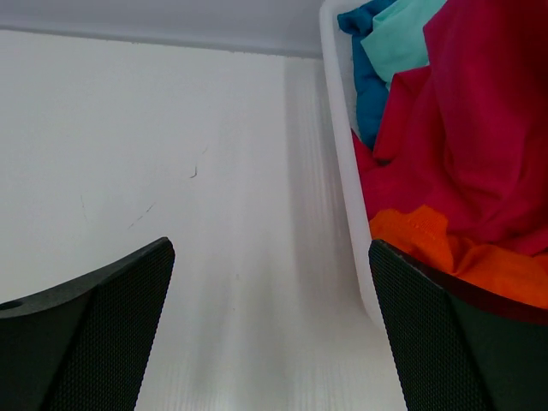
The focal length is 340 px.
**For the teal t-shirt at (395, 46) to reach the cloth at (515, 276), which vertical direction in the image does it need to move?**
down

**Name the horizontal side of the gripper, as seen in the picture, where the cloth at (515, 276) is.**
right

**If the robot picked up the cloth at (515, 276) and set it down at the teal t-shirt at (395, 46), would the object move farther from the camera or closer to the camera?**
farther

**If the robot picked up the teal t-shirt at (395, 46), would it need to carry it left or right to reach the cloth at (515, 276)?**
right

